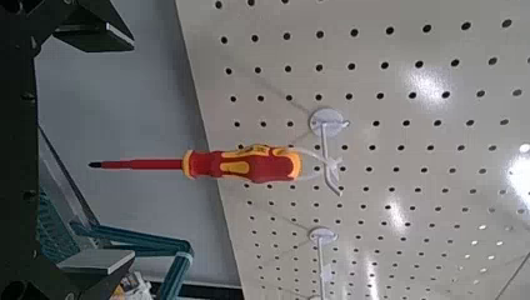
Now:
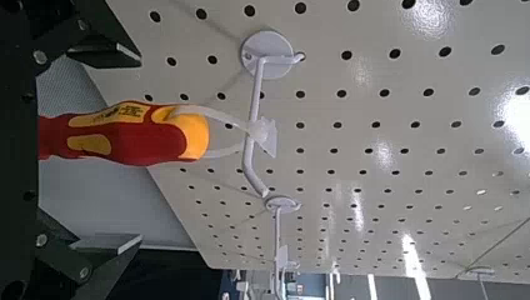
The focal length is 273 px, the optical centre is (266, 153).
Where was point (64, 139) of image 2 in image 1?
[218, 164]
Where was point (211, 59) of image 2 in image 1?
[289, 123]
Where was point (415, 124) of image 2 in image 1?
[424, 169]
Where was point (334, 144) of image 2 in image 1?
[366, 183]
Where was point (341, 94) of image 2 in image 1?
[372, 148]
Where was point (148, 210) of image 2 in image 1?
[201, 243]
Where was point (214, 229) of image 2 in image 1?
[261, 260]
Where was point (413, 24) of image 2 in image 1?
[416, 106]
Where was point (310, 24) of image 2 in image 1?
[355, 105]
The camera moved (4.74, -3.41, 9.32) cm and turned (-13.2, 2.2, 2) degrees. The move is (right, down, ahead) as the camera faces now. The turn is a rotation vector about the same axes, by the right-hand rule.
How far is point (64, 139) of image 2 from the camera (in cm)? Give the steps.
Same point in image 1: (218, 164)
Lens distortion: small
Corrected for the turn = (218, 164) rotated by (13.2, -2.2, -2) degrees = (205, 102)
Shift in x = 205 − 64 = 141 px
Pixels from centre = 205 − 266 = -61 px
Depth = (focal length × move right − pixels from centre × move ahead) / shift = (273 × 4.74 − (-61) × 9.32) / 141 = (1294.02 − (-568.52)) / 141 = 1862.54 / 141 = 13.2 cm
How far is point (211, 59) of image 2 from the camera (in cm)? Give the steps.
Same point in image 1: (289, 123)
Lens distortion: small
Corrected for the turn = (289, 123) rotated by (13.2, -2.2, -2) degrees = (277, 56)
Shift in x = 277 − 211 = 66 px
Pixels from centre = 277 − 266 = 11 px
Depth = (focal length × move right − pixels from centre × move ahead) / shift = (273 × 4.74 − 11 × 9.32) / 66 = (1294.02 − 102.52) / 66 = 1191.5 / 66 = 18.1 cm
